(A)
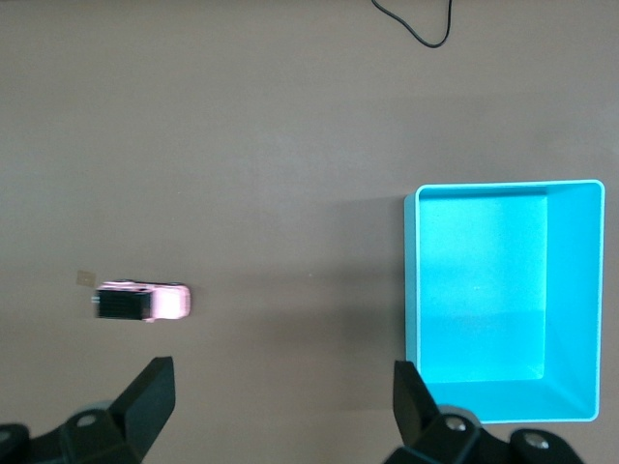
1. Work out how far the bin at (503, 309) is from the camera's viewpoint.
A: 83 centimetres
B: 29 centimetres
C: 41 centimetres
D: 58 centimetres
D
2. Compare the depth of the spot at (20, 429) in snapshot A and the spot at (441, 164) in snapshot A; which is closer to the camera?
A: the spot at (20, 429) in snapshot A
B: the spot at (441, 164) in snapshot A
A
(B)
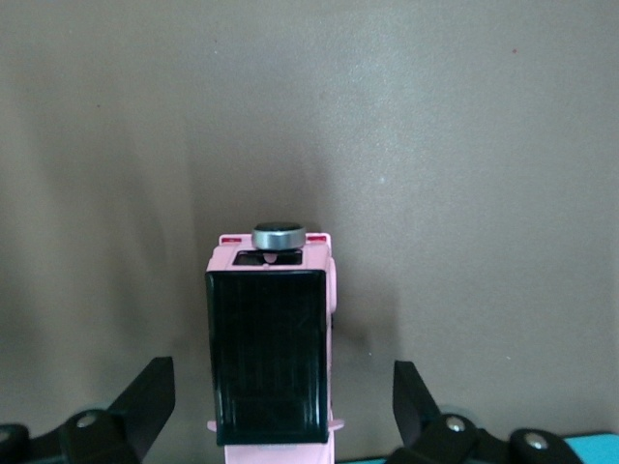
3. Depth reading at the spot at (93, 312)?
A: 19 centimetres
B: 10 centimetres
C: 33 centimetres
A
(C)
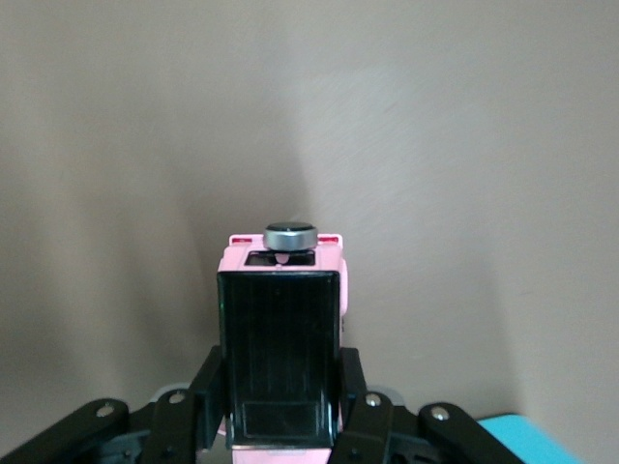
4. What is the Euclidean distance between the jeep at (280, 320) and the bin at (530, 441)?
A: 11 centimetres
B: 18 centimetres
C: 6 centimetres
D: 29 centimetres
B
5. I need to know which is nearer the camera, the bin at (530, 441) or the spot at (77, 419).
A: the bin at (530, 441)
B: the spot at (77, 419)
B
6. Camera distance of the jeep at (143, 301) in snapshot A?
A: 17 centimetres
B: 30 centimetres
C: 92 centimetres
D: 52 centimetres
D
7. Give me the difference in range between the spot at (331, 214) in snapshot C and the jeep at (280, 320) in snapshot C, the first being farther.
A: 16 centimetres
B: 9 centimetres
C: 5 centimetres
B
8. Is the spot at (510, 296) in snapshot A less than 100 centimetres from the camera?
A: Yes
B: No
A
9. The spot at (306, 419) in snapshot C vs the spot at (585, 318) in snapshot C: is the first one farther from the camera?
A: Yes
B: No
B
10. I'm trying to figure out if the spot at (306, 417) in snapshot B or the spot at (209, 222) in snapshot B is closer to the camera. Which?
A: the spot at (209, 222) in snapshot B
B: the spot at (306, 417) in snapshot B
B
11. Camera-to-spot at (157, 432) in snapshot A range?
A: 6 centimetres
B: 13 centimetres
B
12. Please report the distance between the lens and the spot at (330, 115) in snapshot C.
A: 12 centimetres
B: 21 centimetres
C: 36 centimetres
B
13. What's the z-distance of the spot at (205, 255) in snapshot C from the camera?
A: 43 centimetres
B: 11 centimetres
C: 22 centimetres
C
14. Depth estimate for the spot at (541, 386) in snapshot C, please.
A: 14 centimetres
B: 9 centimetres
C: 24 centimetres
C
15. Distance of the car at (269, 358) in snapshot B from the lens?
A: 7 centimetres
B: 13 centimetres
B
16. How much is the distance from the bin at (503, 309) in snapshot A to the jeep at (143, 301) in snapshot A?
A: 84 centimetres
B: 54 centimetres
B
